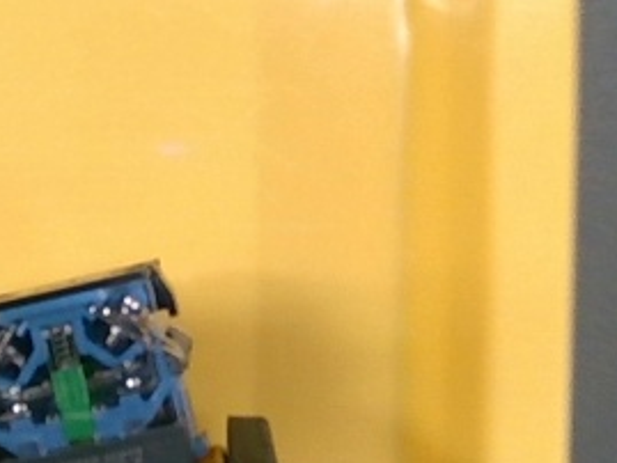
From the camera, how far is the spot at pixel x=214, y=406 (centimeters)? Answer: 18.9 centimeters
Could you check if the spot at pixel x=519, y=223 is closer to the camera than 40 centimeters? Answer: yes
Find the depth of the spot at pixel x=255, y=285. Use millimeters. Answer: 187 millimeters
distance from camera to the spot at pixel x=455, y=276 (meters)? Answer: 0.177 meters
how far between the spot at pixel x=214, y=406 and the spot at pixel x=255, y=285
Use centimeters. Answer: 2.7 centimeters
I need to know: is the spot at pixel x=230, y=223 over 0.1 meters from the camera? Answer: yes
